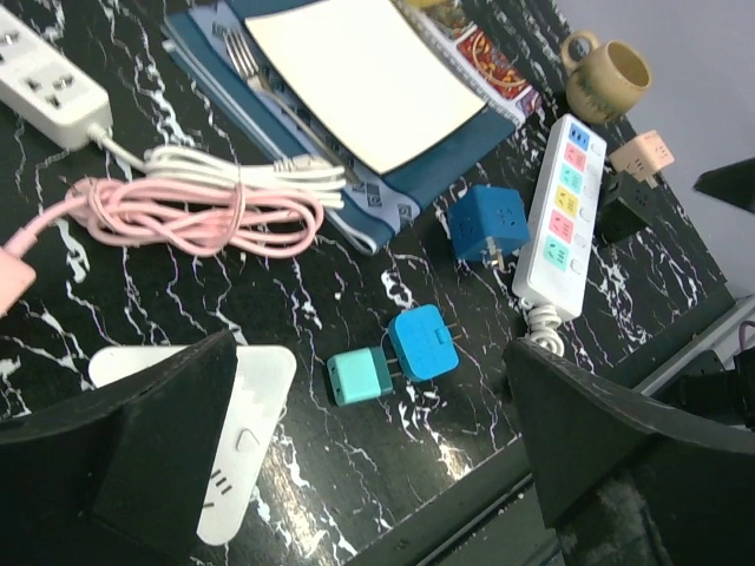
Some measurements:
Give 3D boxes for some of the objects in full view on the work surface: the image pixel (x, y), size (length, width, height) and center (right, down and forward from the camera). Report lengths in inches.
pink cable: [199, 221]; [8.6, 2.4, 2.0]; [-5.9, -1.8, 14.3] in
blue plug adapter: [488, 224]; [2.7, 2.4, 2.4]; [4.5, -2.1, 19.2] in

